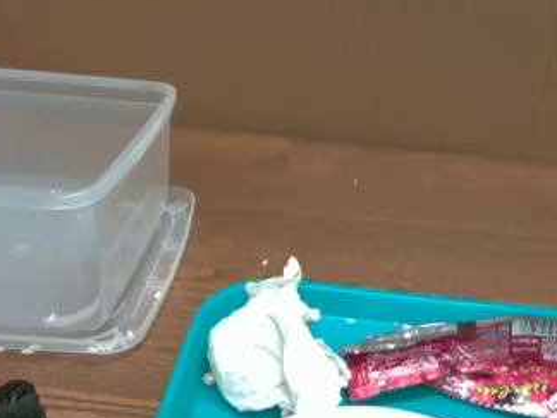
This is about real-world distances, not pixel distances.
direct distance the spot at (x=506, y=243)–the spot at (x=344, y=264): 142 mm
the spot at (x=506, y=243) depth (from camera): 448 mm
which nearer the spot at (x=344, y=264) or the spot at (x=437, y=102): the spot at (x=344, y=264)
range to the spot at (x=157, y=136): 359 mm
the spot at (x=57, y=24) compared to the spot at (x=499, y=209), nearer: the spot at (x=499, y=209)
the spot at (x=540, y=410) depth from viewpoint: 286 mm
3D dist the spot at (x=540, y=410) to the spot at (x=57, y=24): 559 mm
